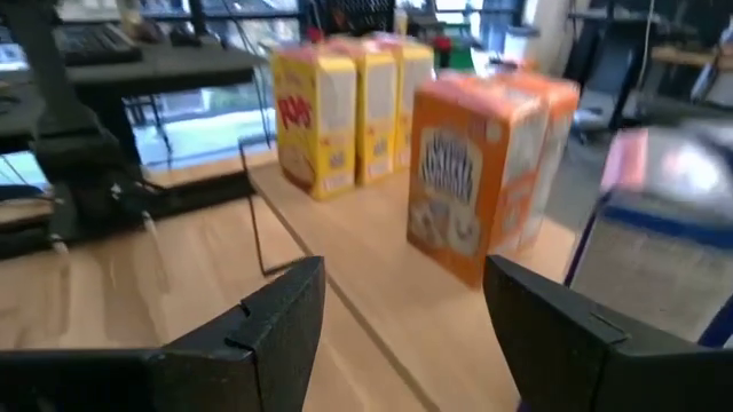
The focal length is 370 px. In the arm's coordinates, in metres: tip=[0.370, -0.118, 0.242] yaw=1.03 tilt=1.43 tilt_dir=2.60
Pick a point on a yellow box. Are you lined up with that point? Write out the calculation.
Yellow box: pixel (314, 73)
Where the gripper would land, going straight down: below the image
Offset right in the image ≈ -0.058 m
Offset up in the image ≈ 0.216 m
Image right, in the arm's axes = (cos(yaw), sin(yaw)) = (cos(1.03), sin(1.03)) = (0.515, 0.857)
Image up, in the arm's axes = (-sin(yaw), cos(yaw)) = (-0.857, 0.515)
Move = offset right × image right + offset up × image up = -0.058 × (0.515, 0.857) + 0.216 × (-0.857, 0.515) = (-0.215, 0.062) m
Goal = tip + move = (0.370, -0.118) + (-0.215, 0.062) = (0.155, -0.056) m
Length of the move = √((-0.215)² + 0.062²) = 0.224 m
Lined up (within 0.02 m)? 0.224 ≥ 0.02, so no
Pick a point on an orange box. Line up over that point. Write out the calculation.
Orange box: pixel (479, 121)
Where the gripper would land, going straight down: below the image
Offset right in the image ≈ 0.045 m
Offset up in the image ≈ 0.110 m
Image right, in the arm's axes = (cos(yaw), sin(yaw)) = (cos(1.03), sin(1.03)) = (0.515, 0.857)
Image up, in the arm's axes = (-sin(yaw), cos(yaw)) = (-0.857, 0.515)
Move = offset right × image right + offset up × image up = 0.045 × (0.515, 0.857) + 0.110 × (-0.857, 0.515) = (-0.071, 0.095) m
Goal = tip + move = (0.370, -0.118) + (-0.071, 0.095) = (0.299, -0.023) m
Length of the move = √((-0.071)² + 0.095²) = 0.119 m
Lined up to begin with (within 0.02 m)? 0.119 ≥ 0.02, so no
